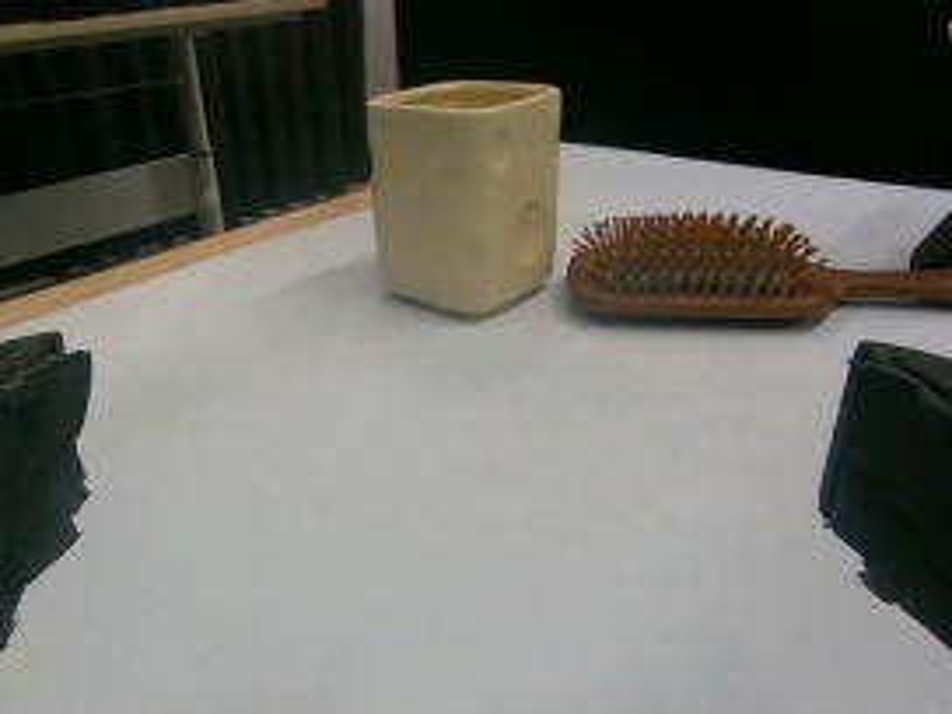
Sweeping sideways from the photo's centre, which direction gets you to the edge without ever passing the hairbrush, right or left?
=> Left
To avoid crossing, the arm entering from the image's left edge should take which object, the cup or the hairbrush?
=> The cup
